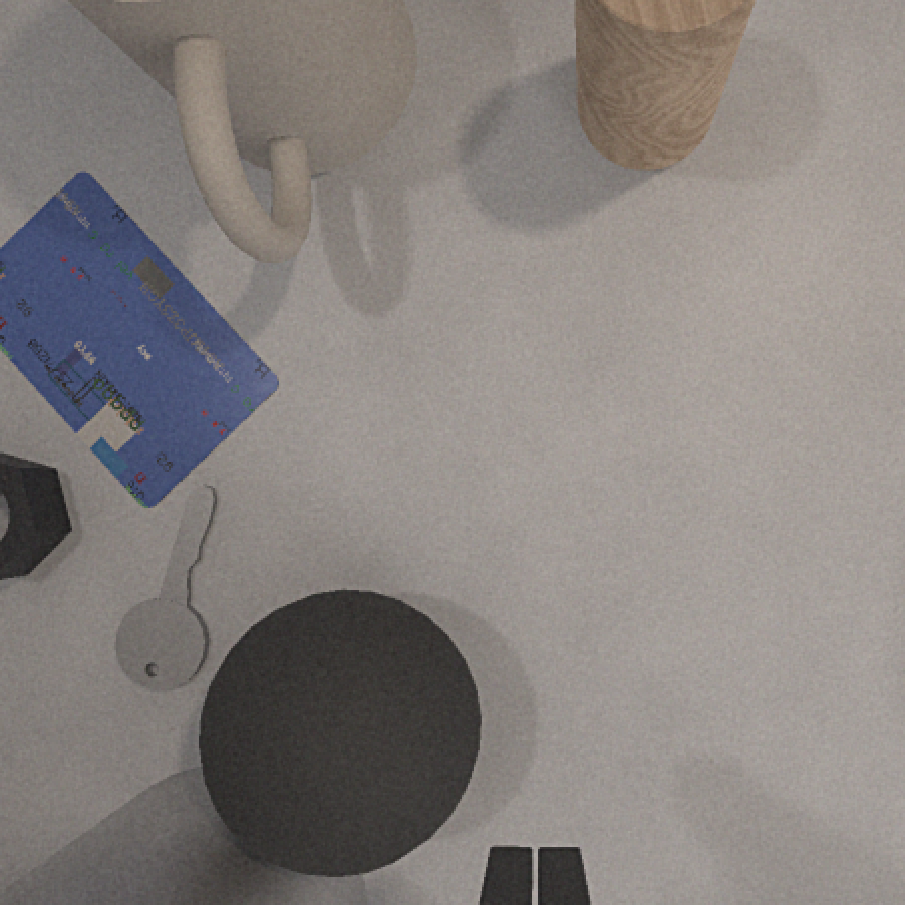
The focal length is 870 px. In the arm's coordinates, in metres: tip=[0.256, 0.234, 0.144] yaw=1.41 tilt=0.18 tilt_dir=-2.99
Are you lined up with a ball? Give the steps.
Ball: pixel (340, 733)
Spot straight below the gripper: (558, 699)
Offset right in the image ~ -0.044 m
Offset up in the image ~ 0.008 m, ignoring height (the point only appears below the landing spot because of the viewpoint)
Image right, in the arm's axes = (cos(yaw), sin(yaw)) = (cos(1.41), sin(1.41)) = (0.160, 0.987)
Image up, in the arm's axes = (-sin(yaw), cos(yaw)) = (-0.987, 0.160)
Move = offset right * image right + offset up * image up = -0.044 * (0.160, 0.987) + 0.008 * (-0.987, 0.160) = (-0.015, -0.042) m
Goal = tip + move = (0.256, 0.234) + (-0.015, -0.042) = (0.241, 0.192) m
Distance to move = sqrt((-0.015)**2 + (-0.042)**2) = 0.045 m
Lined up (within 0.02 m)? 0.045 >= 0.02, so no
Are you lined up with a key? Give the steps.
Key: pixel (171, 615)
Spot straight below the gripper: (558, 699)
Offset right in the image ~ -0.110 m
Offset up in the image ~ 0.022 m
Image right, in the arm's axes = (cos(yaw), sin(yaw)) = (cos(1.41), sin(1.41)) = (0.160, 0.987)
Image up, in the arm's axes = (-sin(yaw), cos(yaw)) = (-0.987, 0.160)
Move = offset right * image right + offset up * image up = -0.110 * (0.160, 0.987) + 0.022 * (-0.987, 0.160) = (-0.039, -0.105) m
Goal = tip + move = (0.256, 0.234) + (-0.039, -0.105) = (0.217, 0.129) m
Distance to move = sqrt((-0.039)**2 + (-0.105)**2) = 0.112 m
Lined up (within 0.02 m)? 0.112 >= 0.02, so no
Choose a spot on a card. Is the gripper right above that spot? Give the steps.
Card: pixel (117, 340)
Spot straight below the gripper: (558, 699)
Offset right in the image ~ -0.128 m
Offset up in the image ~ 0.100 m
Image right, in the arm's axes = (cos(yaw), sin(yaw)) = (cos(1.41), sin(1.41)) = (0.160, 0.987)
Image up, in the arm's axes = (-sin(yaw), cos(yaw)) = (-0.987, 0.160)
Move = offset right * image right + offset up * image up = -0.128 * (0.160, 0.987) + 0.100 * (-0.987, 0.160) = (-0.119, -0.110) m
Goal = tip + move = (0.256, 0.234) + (-0.119, -0.110) = (0.137, 0.124) m
Distance to move = sqrt((-0.119)**2 + (-0.110)**2) = 0.162 m
Lined up (within 0.02 m)? 0.162 >= 0.02, so no
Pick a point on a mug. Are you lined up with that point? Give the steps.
Mug: pixel (279, 89)
Spot straight below the gripper: (558, 699)
Offset right in the image ~ -0.063 m
Offset up in the image ~ 0.150 m
Image right, in the arm's axes = (cos(yaw), sin(yaw)) = (cos(1.41), sin(1.41)) = (0.160, 0.987)
Image up, in the arm's axes = (-sin(yaw), cos(yaw)) = (-0.987, 0.160)
Move = offset right * image right + offset up * image up = -0.063 * (0.160, 0.987) + 0.150 * (-0.987, 0.160) = (-0.158, -0.038) m
Goal = tip + move = (0.256, 0.234) + (-0.158, -0.038) = (0.098, 0.196) m
Distance to move = sqrt((-0.158)**2 + (-0.038)**2) = 0.163 m
Lined up (within 0.02 m)? 0.163 >= 0.02, so no
